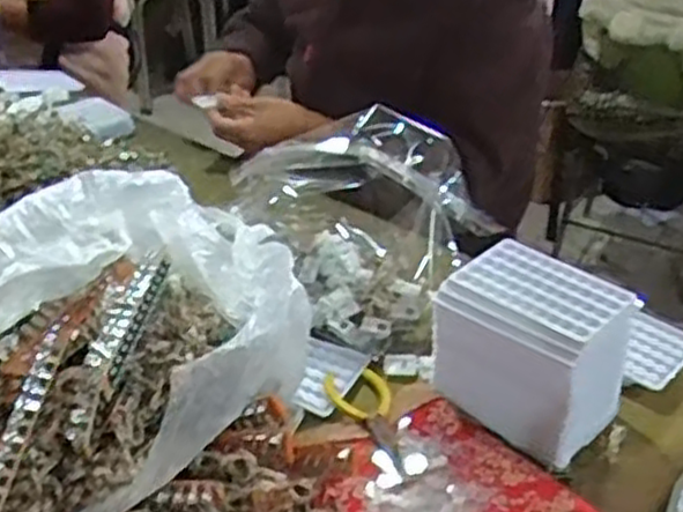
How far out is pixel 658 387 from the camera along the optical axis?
2.292 feet

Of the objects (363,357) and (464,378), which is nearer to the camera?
(464,378)

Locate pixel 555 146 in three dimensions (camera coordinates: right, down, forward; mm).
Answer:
(516, -265, 2014)

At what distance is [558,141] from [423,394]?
1.414 metres

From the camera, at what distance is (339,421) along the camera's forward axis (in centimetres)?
67.1

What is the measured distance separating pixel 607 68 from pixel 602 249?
1.947ft

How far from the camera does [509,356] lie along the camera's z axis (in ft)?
2.051

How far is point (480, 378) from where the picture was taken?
66.5cm

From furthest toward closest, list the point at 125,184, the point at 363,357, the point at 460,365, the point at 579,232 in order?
the point at 579,232, the point at 363,357, the point at 460,365, the point at 125,184

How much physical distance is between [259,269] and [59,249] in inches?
5.88

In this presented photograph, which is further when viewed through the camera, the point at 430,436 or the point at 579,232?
the point at 579,232

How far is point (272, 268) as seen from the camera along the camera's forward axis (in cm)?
62.4

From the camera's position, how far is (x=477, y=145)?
1015 millimetres

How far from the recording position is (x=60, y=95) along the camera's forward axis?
1.235m

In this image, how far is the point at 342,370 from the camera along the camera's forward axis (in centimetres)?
73.3

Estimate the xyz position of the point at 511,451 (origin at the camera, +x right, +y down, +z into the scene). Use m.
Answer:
(0.129, 0.148, 0.637)

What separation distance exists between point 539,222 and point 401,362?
1.704 meters

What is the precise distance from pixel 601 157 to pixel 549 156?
0.162 m

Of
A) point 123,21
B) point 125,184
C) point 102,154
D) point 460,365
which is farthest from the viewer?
point 123,21

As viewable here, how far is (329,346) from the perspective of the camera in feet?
2.478

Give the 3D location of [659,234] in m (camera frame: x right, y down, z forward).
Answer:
(0.809, -0.056, 2.126)

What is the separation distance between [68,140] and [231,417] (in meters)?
0.546

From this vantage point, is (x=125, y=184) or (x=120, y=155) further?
(x=120, y=155)
